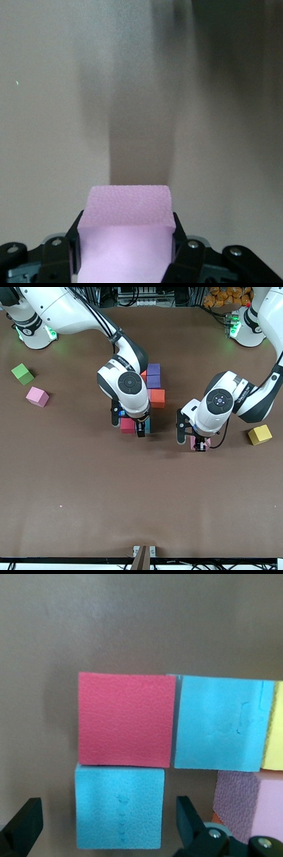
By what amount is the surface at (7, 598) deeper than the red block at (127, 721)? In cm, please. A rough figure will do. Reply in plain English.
The distance from the camera to the surface at (7, 598) exceeds that to the red block at (127, 721) by 3 cm.
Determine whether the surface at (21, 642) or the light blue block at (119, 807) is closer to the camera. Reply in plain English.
The nearer to the camera, of the surface at (21, 642) and the light blue block at (119, 807), is the light blue block at (119, 807).
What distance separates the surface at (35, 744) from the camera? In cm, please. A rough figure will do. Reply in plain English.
The distance from the camera to the surface at (35, 744) is 20 cm.
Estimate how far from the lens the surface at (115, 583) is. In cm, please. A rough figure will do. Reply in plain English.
In this image, the depth of the surface at (115, 583) is roughly 18 cm.
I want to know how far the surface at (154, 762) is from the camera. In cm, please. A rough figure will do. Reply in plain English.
Seen from the camera, the surface at (154, 762) lies at a depth of 15 cm.
